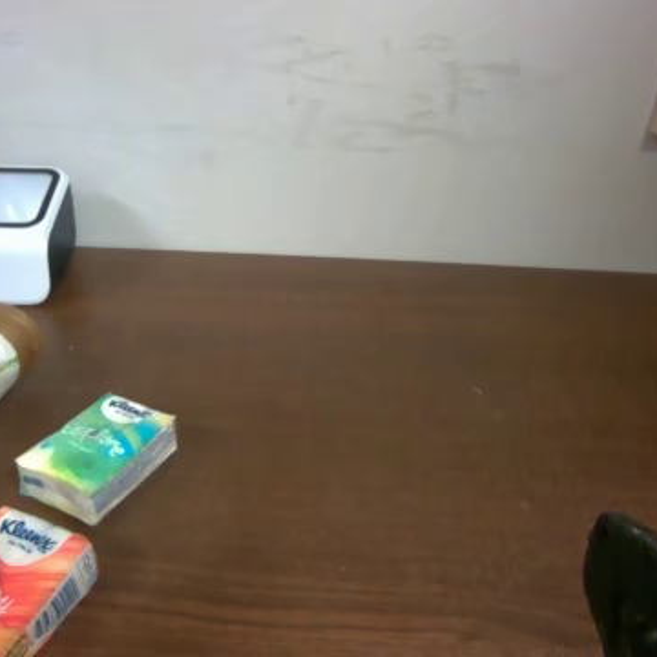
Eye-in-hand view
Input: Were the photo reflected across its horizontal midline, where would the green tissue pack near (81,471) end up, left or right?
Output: left
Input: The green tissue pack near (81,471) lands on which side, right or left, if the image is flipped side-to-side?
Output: right
